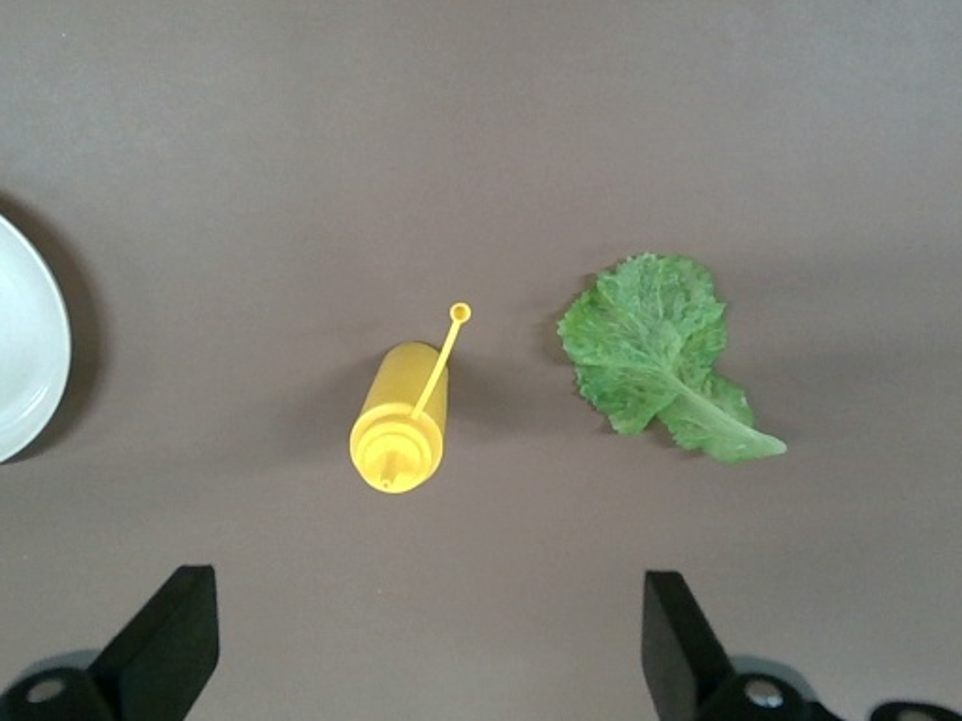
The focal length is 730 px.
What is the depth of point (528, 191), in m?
0.485
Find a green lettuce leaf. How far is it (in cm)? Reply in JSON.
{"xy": [644, 334], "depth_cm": 48.7}
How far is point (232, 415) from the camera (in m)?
0.509
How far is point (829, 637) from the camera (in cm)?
56.3
